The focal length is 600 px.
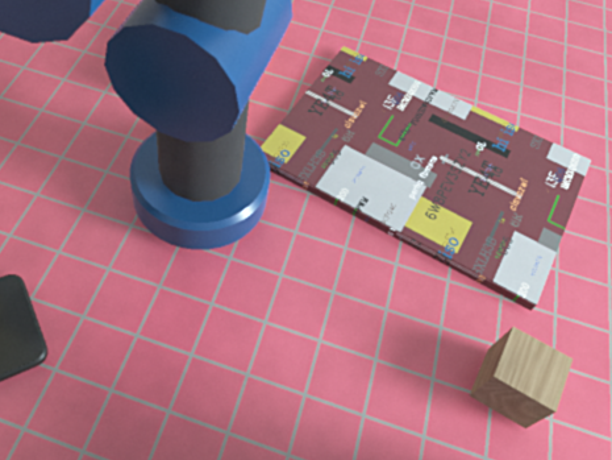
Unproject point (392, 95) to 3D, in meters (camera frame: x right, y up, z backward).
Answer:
(0.078, 0.122, -0.550)

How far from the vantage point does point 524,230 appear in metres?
0.490

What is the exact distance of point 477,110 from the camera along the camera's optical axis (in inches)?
21.88

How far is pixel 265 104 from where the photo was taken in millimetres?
533

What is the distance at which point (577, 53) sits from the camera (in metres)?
0.636

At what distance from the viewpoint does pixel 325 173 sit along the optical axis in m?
0.490

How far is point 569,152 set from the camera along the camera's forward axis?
0.544 meters

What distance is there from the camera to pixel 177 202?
42.1 cm

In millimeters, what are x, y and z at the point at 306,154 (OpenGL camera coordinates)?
(-1, 62, -497)

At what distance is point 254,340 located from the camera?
16.26 inches

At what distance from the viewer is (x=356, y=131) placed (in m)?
0.520
